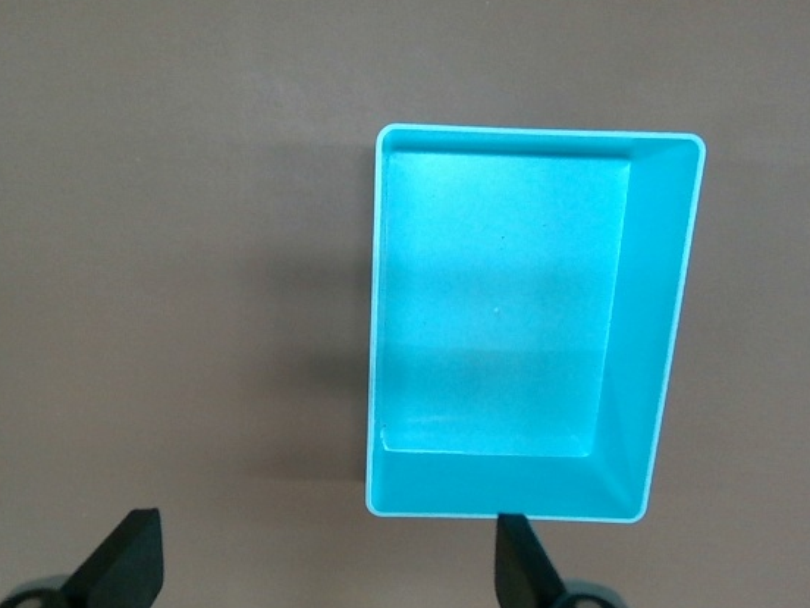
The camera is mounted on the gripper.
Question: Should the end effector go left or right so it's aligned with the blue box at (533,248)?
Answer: Hmm, right.

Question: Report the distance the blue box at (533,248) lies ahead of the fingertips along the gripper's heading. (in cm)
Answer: Roughly 37.1 cm.

